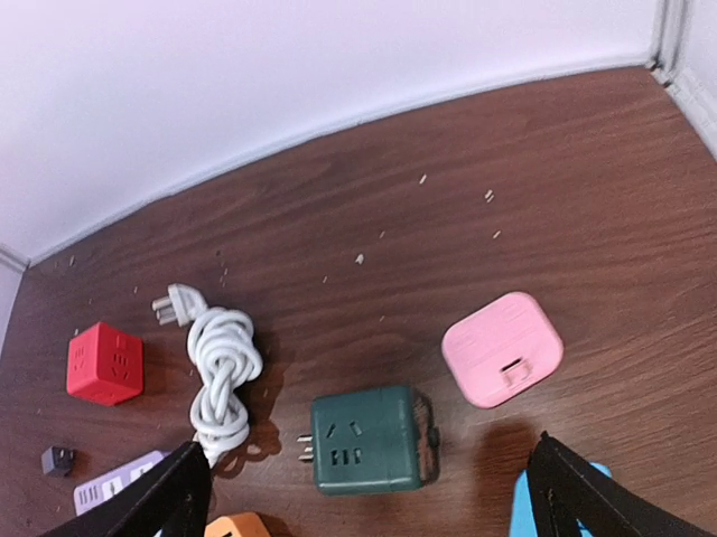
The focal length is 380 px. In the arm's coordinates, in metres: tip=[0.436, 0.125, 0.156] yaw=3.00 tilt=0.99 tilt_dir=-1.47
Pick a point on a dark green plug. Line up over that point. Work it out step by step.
Dark green plug: at (374, 436)
Going straight down, the gripper lands at: (451, 464)
Offset right in the picture ≈ -0.029 m
Offset up in the picture ≈ 0.016 m
Picture right, in the arm's axes = (cos(yaw), sin(yaw)) = (cos(3.00), sin(3.00)) = (-0.990, 0.141)
Picture up, in the arm's axes = (-sin(yaw), cos(yaw)) = (-0.141, -0.990)
Move = offset right × picture right + offset up × picture up = -0.029 × (-0.990, 0.141) + 0.016 × (-0.141, -0.990) = (0.026, -0.020) m
Goal = tip + move = (0.436, 0.125) + (0.026, -0.020) = (0.462, 0.105) m
Length of the move = √(0.026² + (-0.020)²) = 0.033 m
Lined up to begin with (within 0.02 m)? 0.033 ≥ 0.02, so no
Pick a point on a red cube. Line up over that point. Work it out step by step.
Red cube: at (105, 360)
Going straight down, the gripper lands at: (451, 464)
Offset right in the picture ≈ -0.291 m
Offset up in the picture ≈ 0.074 m
Picture right, in the arm's axes = (cos(yaw), sin(yaw)) = (cos(3.00), sin(3.00)) = (-0.990, 0.141)
Picture up, in the arm's axes = (-sin(yaw), cos(yaw)) = (-0.141, -0.990)
Move = offset right × picture right + offset up × picture up = -0.291 × (-0.990, 0.141) + 0.074 × (-0.141, -0.990) = (0.278, -0.114) m
Goal = tip + move = (0.436, 0.125) + (0.278, -0.114) = (0.714, 0.011) m
Length of the move = √(0.278² + (-0.114)²) = 0.300 m
Lined up to begin with (within 0.02 m)? 0.300 ≥ 0.02, so no
